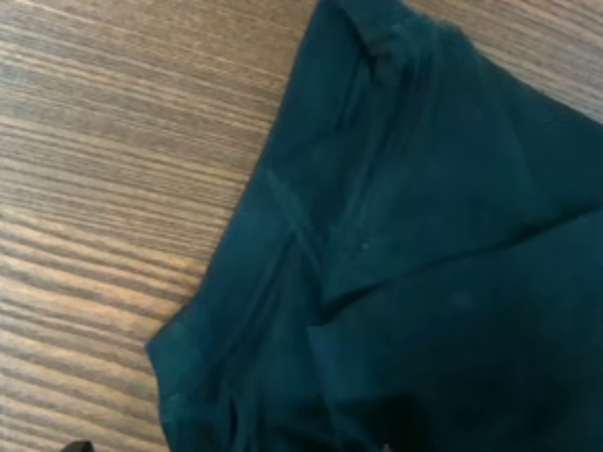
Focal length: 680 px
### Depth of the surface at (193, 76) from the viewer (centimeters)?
Roughly 21.5 cm from the viewpoint.

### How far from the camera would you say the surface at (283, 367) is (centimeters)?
Somewhere near 24.5 cm.

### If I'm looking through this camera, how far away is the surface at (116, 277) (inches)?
8.8 in.

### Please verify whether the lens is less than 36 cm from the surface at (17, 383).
yes

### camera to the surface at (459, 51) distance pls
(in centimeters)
The camera is 23.4 cm from the surface at (459, 51).

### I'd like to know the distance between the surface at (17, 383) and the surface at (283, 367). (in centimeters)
My estimate is 9.3 cm.

